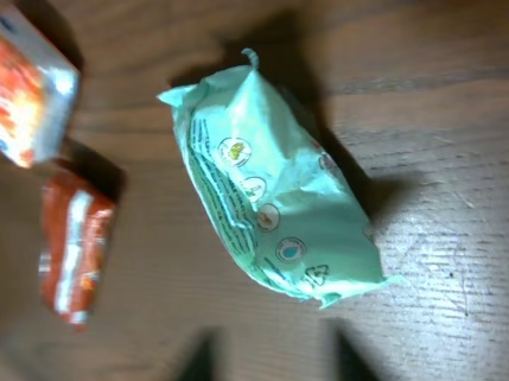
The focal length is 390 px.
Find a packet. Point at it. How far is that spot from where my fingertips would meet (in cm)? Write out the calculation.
Where the fingertips would meet: at (262, 353), depth ≈ 9.5 cm
Packet: at (284, 209), depth ≈ 15.1 cm
Ahead = object depth - fingertip depth = 15.1 - 9.5 = 5.6 cm
Right of the fingertips ≈ 0.8 cm
Down from the fingertips ≈ -3.6 cm
Total distance = sqrt(ahead^2 + right^2 + down^2) = sqrt(5.6^2 + 0.8^2 + (-3.6)^2) = 6.7 cm
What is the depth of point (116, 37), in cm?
19.1
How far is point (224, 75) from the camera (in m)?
0.145
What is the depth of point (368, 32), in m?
0.140
